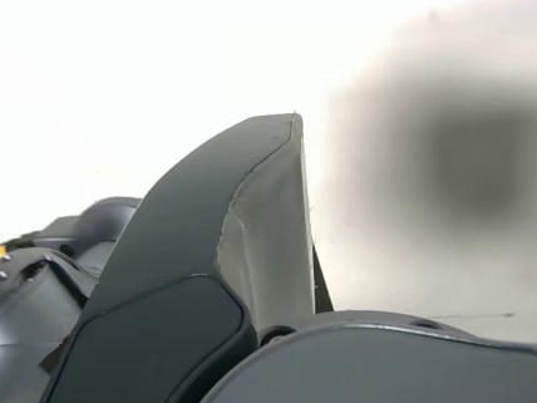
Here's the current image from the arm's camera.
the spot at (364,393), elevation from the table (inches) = 9.1
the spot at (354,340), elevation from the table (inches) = 8.8
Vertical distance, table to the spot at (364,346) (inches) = 8.8
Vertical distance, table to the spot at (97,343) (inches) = 8.9
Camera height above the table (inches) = 10.6
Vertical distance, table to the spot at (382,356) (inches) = 8.9
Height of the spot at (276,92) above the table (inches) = 0.0
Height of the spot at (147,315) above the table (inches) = 8.7
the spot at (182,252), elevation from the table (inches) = 8.2
